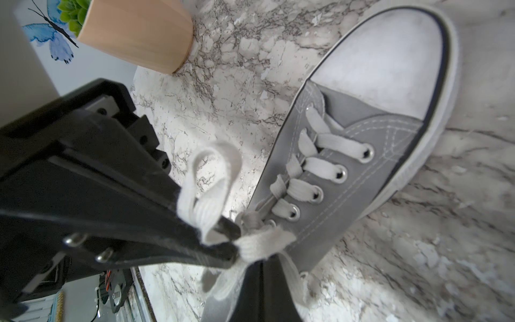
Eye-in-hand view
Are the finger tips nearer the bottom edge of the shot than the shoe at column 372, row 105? Yep
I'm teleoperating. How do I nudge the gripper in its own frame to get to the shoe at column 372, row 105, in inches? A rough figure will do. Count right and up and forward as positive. (2, 3, 1)
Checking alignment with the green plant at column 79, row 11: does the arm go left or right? left
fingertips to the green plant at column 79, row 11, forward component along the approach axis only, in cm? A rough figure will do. 22
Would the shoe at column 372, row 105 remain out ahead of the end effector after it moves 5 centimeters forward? Nope
